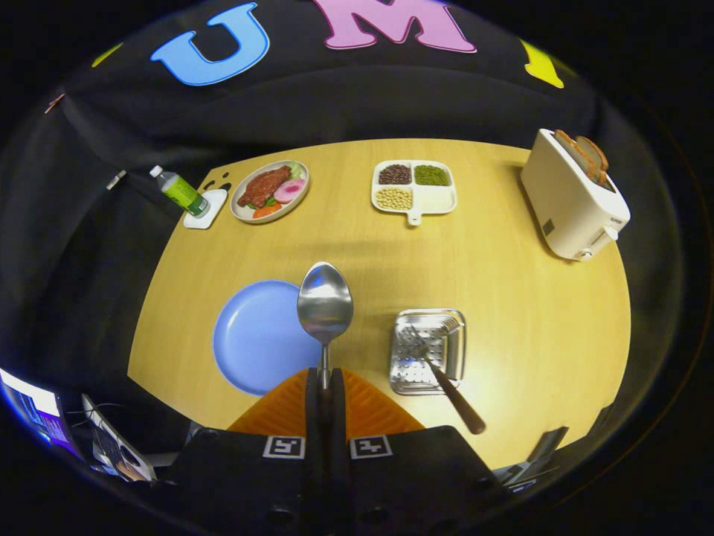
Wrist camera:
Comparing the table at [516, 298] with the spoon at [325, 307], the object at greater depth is the table.
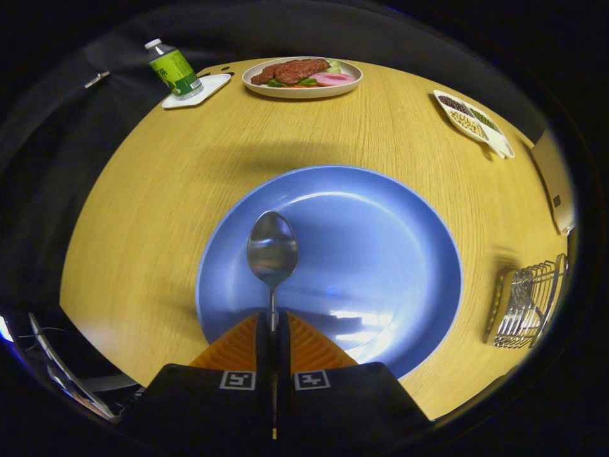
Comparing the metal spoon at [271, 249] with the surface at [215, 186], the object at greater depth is the surface at [215, 186].
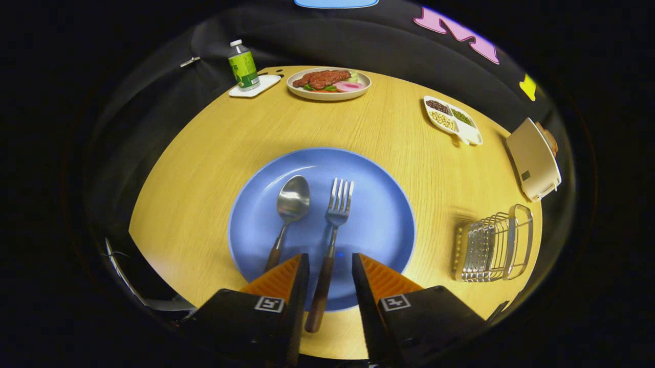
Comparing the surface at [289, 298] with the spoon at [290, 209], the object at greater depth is the spoon at [290, 209].
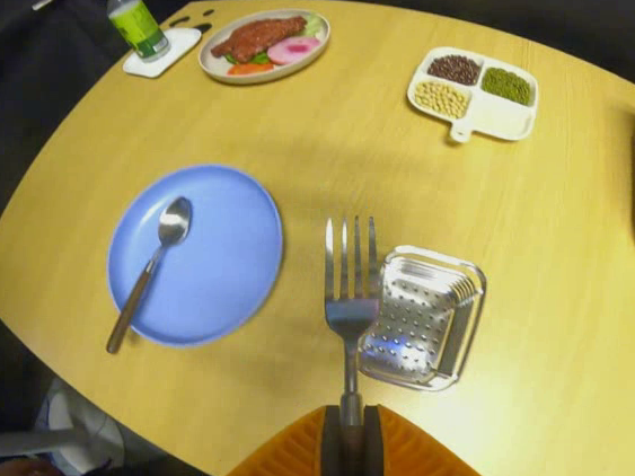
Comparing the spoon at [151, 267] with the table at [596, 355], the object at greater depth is the spoon.
